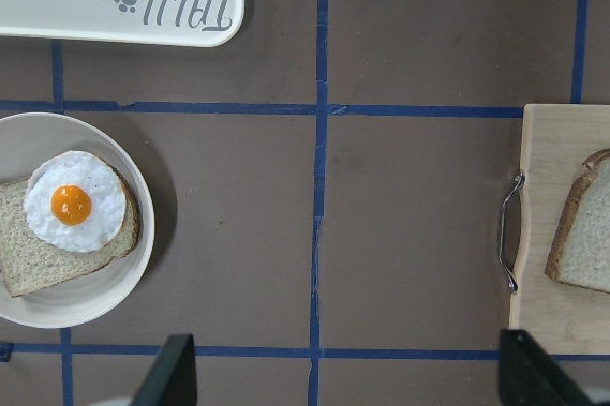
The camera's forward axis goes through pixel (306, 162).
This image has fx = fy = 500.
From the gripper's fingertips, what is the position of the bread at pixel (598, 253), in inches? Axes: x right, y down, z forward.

10.1, 1.0, 11.7

